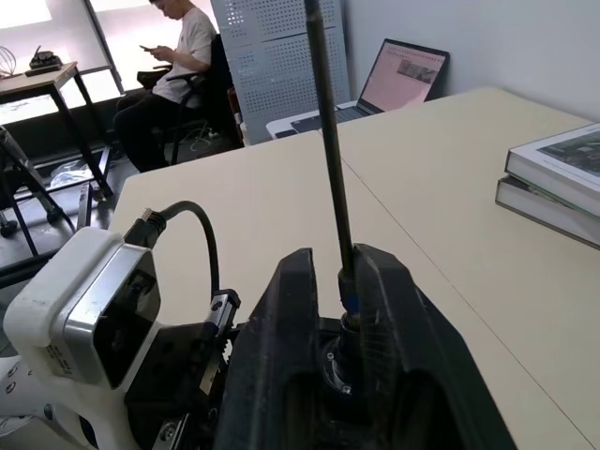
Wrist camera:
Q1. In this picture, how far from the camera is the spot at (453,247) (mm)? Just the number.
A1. 403

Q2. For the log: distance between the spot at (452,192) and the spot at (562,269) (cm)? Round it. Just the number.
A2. 17

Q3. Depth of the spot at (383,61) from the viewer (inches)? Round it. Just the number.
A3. 43

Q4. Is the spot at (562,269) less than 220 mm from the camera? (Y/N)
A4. N.

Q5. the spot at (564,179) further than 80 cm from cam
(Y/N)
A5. N.

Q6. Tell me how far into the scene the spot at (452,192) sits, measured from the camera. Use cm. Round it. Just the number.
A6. 49

